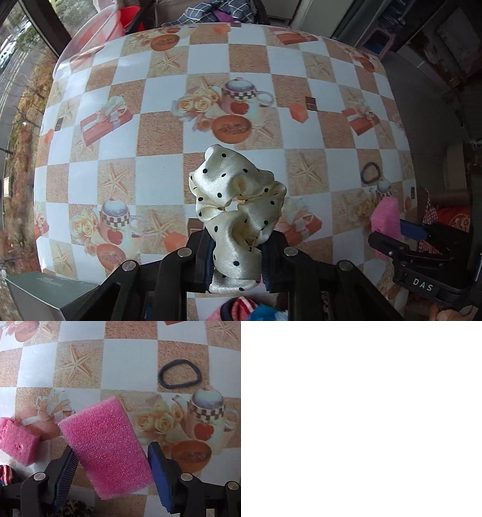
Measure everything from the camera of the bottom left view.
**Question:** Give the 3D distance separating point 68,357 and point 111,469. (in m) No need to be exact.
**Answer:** 0.15 m

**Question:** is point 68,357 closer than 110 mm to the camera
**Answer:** no

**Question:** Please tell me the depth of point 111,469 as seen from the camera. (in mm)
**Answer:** 108 mm

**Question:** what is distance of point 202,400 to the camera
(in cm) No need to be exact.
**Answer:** 18 cm

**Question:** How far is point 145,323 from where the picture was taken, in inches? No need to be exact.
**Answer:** 7 in

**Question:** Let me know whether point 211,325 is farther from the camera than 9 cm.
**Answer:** yes

